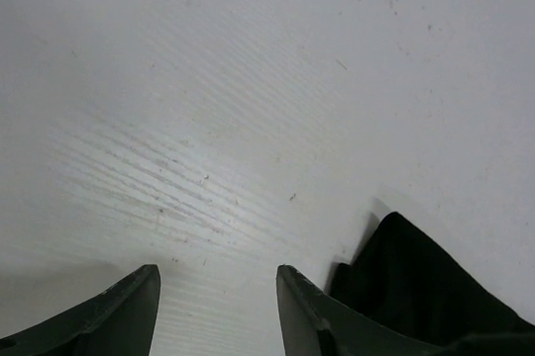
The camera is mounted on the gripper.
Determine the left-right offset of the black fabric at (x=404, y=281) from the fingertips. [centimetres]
right by 12.7 cm
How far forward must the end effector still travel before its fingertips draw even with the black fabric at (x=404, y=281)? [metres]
0.061 m
